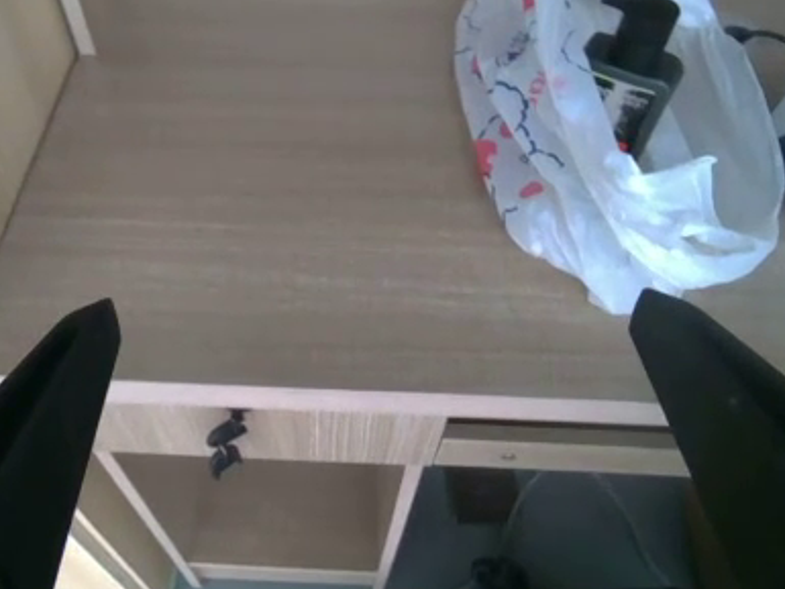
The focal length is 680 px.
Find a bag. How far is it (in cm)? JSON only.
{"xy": [616, 192], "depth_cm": 35.2}
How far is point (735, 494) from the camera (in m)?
0.100
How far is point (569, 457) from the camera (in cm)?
51.7
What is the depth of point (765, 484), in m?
0.092
